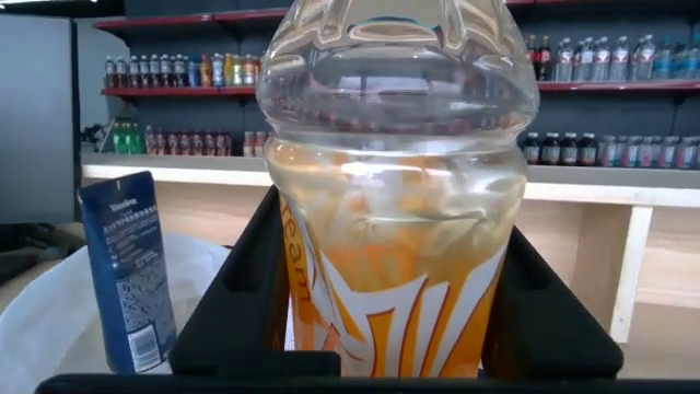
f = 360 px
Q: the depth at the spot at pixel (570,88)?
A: 1.65 meters.
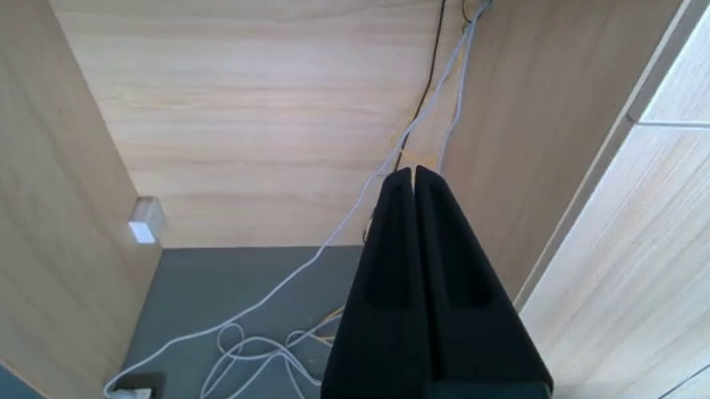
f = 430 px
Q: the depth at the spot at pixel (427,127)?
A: 0.96 meters.
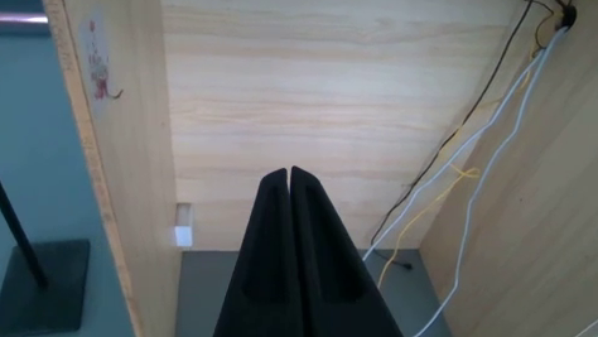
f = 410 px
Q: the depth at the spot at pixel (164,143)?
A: 0.80 meters.
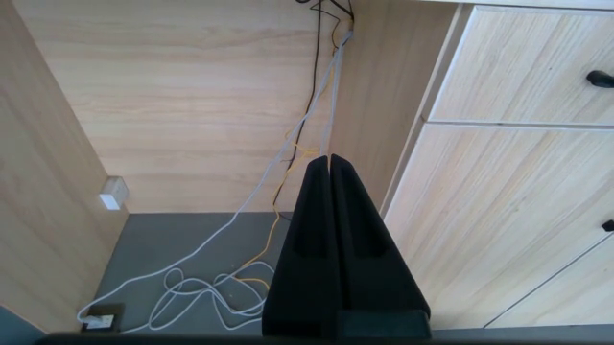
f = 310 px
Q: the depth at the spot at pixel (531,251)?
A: 0.62 meters.
